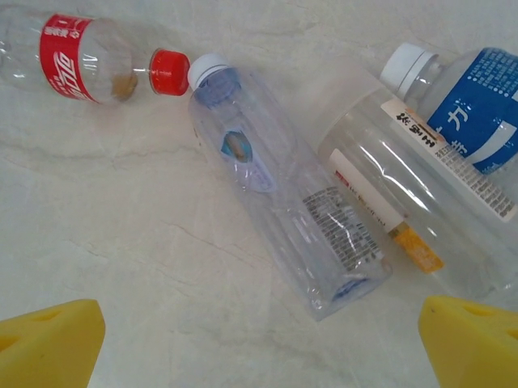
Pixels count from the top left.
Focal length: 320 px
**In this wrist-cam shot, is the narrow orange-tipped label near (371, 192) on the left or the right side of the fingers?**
right

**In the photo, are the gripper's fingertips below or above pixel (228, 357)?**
Above.

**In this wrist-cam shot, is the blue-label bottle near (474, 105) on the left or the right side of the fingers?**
right

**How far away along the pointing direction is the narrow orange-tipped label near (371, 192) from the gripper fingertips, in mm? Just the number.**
89

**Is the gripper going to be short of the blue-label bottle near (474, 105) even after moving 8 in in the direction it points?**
No.

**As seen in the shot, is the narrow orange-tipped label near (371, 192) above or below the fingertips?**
Above.

